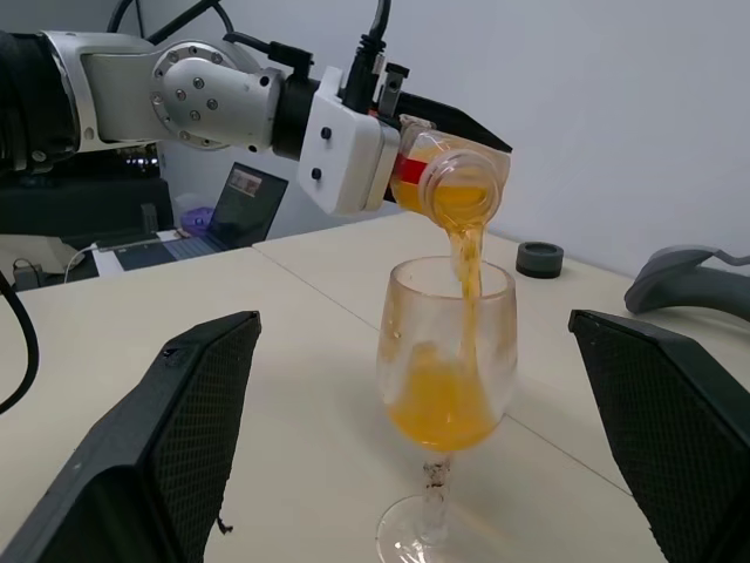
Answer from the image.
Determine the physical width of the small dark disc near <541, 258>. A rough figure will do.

I'd estimate 6 centimeters.

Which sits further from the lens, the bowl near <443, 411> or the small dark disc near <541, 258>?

The more distant is the small dark disc.

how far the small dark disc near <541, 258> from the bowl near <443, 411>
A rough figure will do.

Just about 48 centimeters.

